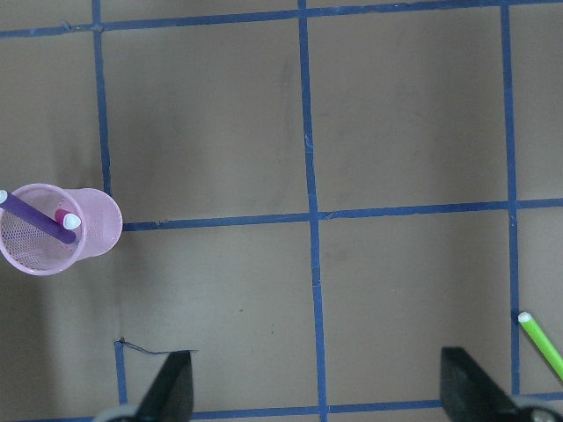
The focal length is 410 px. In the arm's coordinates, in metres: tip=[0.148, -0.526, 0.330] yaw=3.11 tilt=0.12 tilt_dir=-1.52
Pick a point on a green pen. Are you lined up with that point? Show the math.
Green pen: pixel (526, 320)
Going straight down, the gripper lands at: (297, 261)
Error right in the picture ≈ 0.270 m
Error up in the picture ≈ -0.074 m
Picture right, in the arm's axes = (cos(yaw), sin(yaw)) = (cos(3.11), sin(3.11)) = (-1.000, 0.032)
Picture up, in the arm's axes = (-sin(yaw), cos(yaw)) = (-0.032, -1.000)
Move = error right · picture right + error up · picture up = 0.270 · (-1.000, 0.032) + (-0.074) · (-0.032, -1.000) = (-0.268, 0.083) m
Target = tip + move = (0.148, -0.526) + (-0.268, 0.083) = (-0.120, -0.443) m
Length of the move = √((-0.268)² + 0.083²) = 0.281 m
Lined up (within 0.02 m)? 0.281 ≥ 0.02, so no
